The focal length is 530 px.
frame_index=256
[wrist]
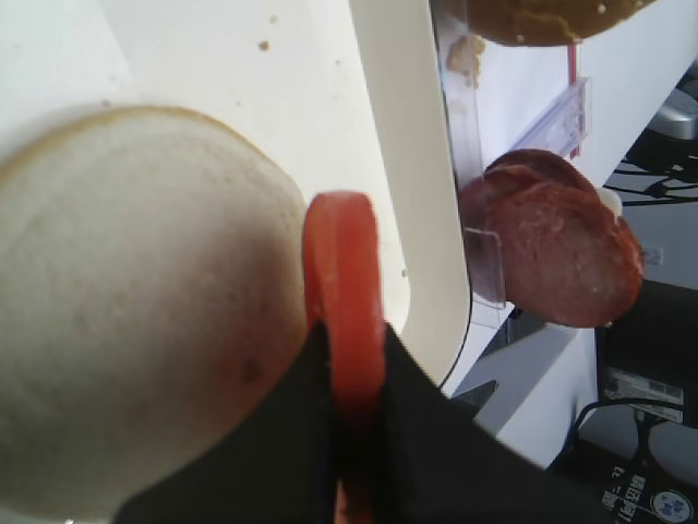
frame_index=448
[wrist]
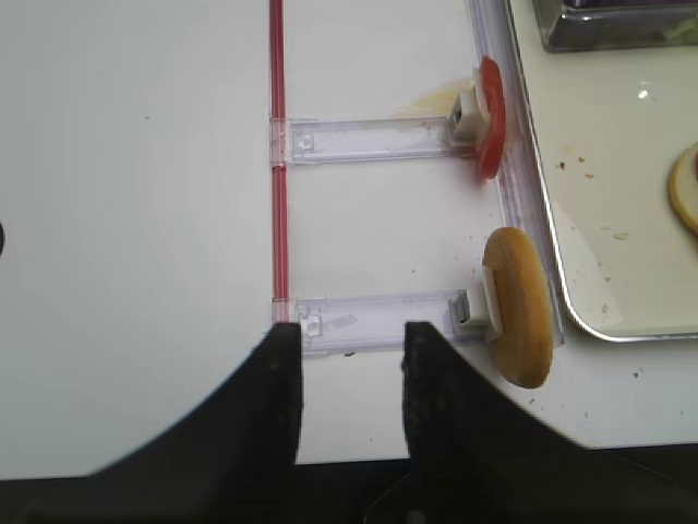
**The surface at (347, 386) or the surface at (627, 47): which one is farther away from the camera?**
The surface at (627, 47)

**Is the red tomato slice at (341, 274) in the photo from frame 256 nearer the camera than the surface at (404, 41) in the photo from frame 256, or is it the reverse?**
The red tomato slice at (341, 274) in the photo from frame 256

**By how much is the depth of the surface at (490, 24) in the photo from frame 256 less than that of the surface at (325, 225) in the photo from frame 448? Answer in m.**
0.206 metres

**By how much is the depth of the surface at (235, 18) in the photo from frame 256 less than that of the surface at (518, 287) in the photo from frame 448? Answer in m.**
0.143 metres

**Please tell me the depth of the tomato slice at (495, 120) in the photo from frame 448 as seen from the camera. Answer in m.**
Approximately 0.348 metres

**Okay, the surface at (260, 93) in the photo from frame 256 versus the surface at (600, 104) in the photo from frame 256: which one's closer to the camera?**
The surface at (260, 93) in the photo from frame 256

